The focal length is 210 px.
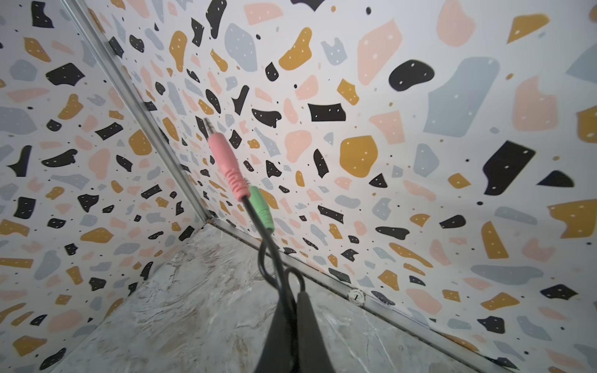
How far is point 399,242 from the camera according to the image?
0.34 m

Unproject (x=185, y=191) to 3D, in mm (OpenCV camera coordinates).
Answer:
(-364, 23, 703)

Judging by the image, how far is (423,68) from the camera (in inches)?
7.79

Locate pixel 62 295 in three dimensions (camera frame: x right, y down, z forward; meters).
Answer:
(-0.578, 0.258, 0.521)

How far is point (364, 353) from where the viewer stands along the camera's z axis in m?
0.39

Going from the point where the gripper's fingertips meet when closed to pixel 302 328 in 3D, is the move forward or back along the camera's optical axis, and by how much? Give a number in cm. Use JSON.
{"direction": "back", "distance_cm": 2.3}

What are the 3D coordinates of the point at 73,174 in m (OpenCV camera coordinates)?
(-0.524, -0.023, 0.497)

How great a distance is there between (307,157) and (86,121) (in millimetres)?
542

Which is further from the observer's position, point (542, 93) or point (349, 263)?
point (349, 263)

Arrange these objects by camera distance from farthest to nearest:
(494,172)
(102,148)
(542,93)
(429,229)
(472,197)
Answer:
(102,148) → (429,229) → (472,197) → (494,172) → (542,93)

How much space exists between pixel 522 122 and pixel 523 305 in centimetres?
24.5

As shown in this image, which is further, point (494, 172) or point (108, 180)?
point (108, 180)

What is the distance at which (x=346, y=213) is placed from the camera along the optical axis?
14.59 inches

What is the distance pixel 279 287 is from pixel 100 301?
2.557ft

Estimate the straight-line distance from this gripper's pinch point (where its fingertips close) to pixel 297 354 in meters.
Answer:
0.03

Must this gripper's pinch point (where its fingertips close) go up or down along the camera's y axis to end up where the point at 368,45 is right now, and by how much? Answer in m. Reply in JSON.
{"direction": "up", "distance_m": 0.183}

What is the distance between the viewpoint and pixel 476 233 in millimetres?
259

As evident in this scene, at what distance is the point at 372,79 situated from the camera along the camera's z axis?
0.746 ft

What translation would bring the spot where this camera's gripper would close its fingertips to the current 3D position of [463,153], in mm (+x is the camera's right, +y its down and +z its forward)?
(178, -81, 125)

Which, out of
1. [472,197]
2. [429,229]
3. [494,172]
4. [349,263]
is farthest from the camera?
[349,263]

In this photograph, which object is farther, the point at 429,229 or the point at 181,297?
the point at 181,297

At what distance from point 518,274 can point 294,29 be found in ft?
1.27

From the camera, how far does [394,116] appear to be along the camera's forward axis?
0.772 feet

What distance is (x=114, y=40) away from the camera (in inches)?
17.94

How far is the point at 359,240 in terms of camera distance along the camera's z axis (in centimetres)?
39.3

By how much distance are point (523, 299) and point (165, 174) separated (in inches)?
32.17

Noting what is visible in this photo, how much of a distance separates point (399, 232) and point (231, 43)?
366 mm
